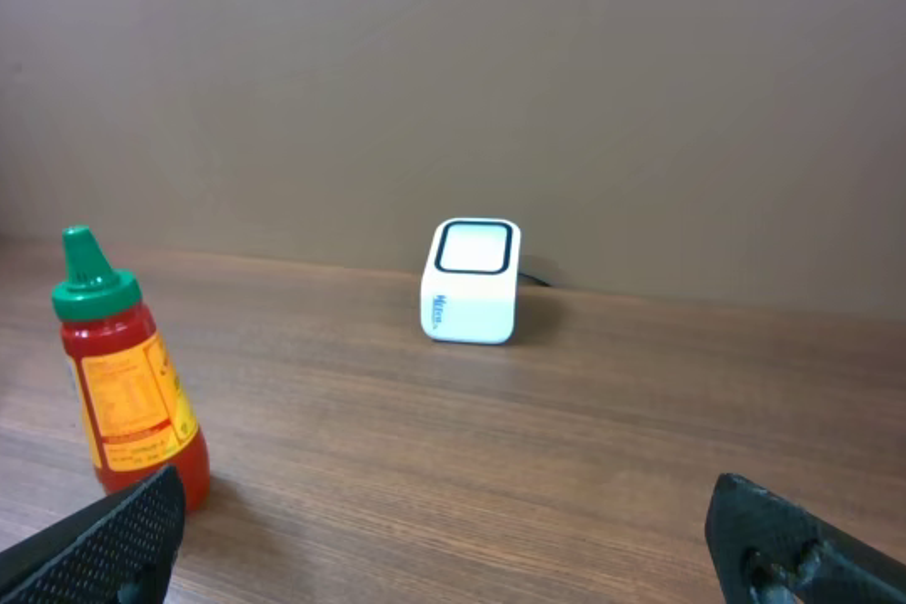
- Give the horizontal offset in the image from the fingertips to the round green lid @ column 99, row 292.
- Left: 0.178 m
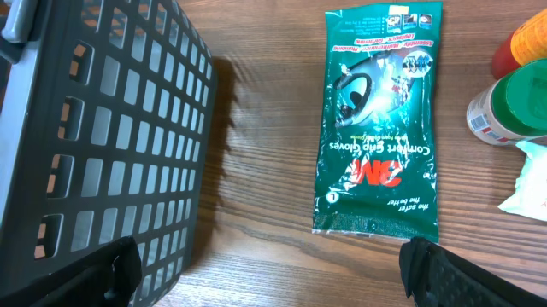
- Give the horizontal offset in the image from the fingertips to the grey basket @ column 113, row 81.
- Left: 0.115 m
